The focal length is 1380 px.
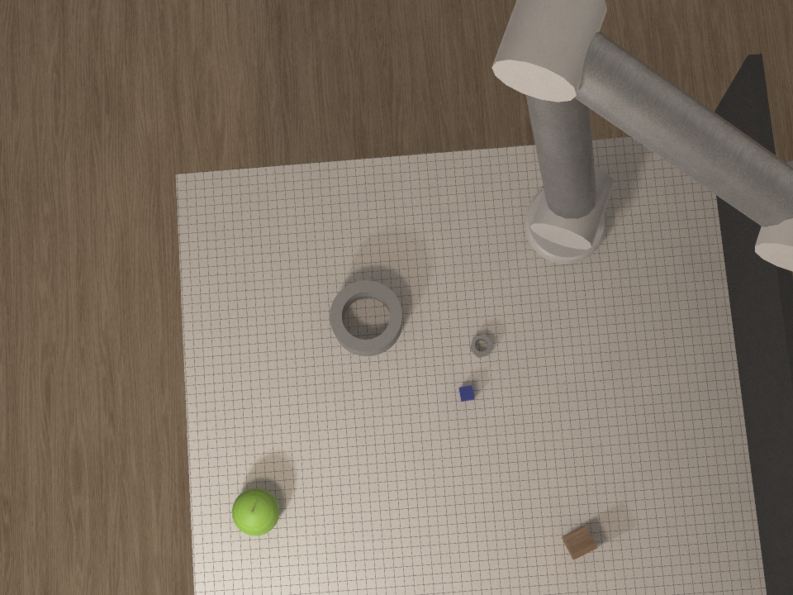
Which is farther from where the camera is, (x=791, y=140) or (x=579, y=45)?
(x=791, y=140)

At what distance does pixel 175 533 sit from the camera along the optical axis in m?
2.999

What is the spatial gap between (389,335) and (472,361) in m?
0.143

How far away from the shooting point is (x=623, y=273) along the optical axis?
221.0 centimetres

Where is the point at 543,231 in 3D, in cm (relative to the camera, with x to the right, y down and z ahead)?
(22.4, -10.0, 210.4)

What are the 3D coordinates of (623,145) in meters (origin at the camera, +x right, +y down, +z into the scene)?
(0.371, -0.249, 2.253)

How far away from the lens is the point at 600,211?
6.816 feet

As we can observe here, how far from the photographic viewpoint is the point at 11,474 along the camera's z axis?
119.51 inches

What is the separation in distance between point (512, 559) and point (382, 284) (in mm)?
472

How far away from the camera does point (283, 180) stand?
88.90 inches

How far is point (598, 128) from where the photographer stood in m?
3.154

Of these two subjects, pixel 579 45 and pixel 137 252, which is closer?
pixel 579 45

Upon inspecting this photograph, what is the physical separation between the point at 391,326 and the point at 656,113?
731 mm

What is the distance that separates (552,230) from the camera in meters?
2.077

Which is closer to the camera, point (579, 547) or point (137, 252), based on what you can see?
point (579, 547)

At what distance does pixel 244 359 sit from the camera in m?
2.201

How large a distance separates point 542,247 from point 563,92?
68.0cm
